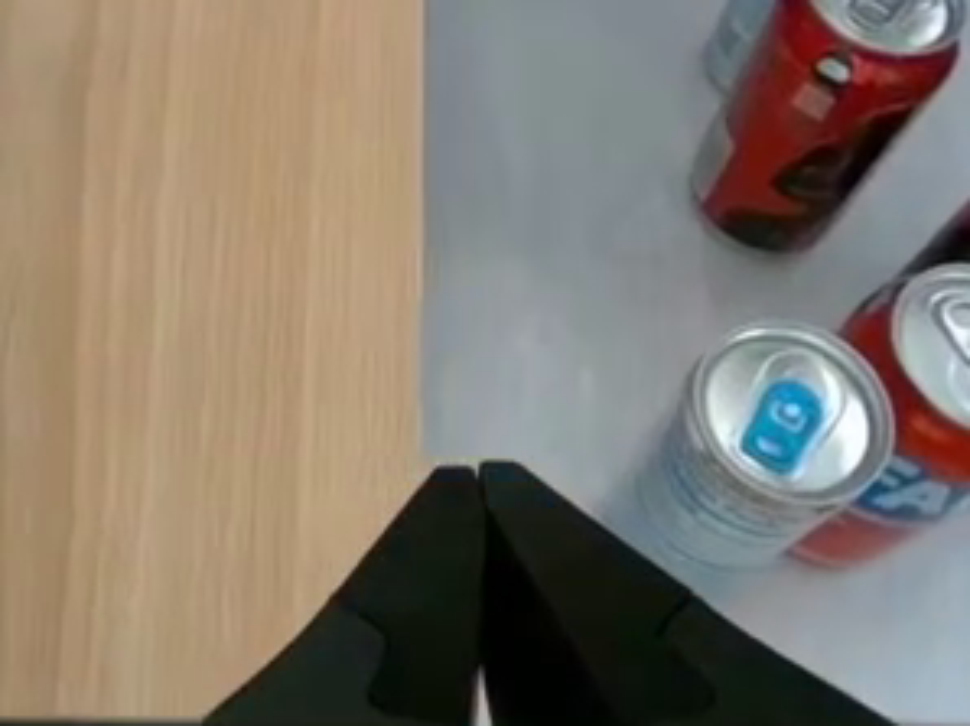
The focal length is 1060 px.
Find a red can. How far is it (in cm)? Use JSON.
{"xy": [854, 63], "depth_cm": 35.3}
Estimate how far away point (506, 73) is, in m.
0.49
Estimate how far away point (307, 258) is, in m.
0.27
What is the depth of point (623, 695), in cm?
6.2
